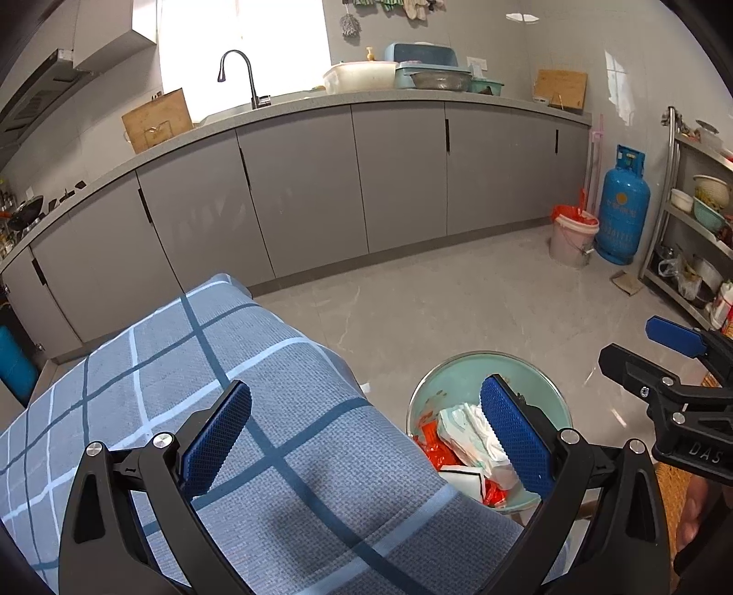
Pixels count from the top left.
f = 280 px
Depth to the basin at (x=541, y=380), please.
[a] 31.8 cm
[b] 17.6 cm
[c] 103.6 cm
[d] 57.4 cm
a
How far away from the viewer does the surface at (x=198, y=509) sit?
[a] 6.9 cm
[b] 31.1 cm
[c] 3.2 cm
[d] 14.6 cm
d
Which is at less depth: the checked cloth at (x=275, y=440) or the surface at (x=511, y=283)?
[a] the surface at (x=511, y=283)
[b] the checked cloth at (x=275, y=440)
b
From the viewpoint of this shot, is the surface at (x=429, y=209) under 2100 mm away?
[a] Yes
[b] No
a
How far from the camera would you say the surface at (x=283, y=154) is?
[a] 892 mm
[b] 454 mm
a
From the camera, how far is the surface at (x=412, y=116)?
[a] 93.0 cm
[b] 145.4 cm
a
